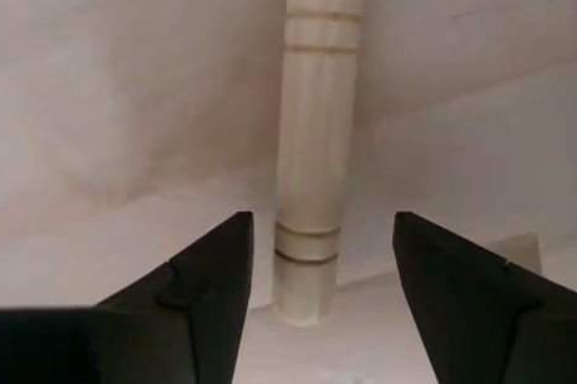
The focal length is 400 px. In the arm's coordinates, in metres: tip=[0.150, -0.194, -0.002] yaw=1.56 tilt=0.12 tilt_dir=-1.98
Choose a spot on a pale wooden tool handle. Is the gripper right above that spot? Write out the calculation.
Pale wooden tool handle: pixel (318, 146)
Where the gripper would land: (327, 233)
Offset right in the picture ≈ -0.002 m
Offset up in the picture ≈ 0.026 m
Picture right, in the arm's axes = (cos(yaw), sin(yaw)) = (cos(1.56), sin(1.56)) = (0.011, 1.000)
Picture up, in the arm's axes = (-sin(yaw), cos(yaw)) = (-1.000, 0.011)
Move = offset right · picture right + offset up · picture up = -0.002 · (0.011, 1.000) + 0.026 · (-1.000, 0.011) = (-0.026, -0.002) m
New position = tip + move = (0.150, -0.194) + (-0.026, -0.002) = (0.124, -0.196) m
Length of the move = √((-0.026)² + (-0.002)²) = 0.026 m
Lined up (within 0.02 m)? 0.026 ≥ 0.02, so no
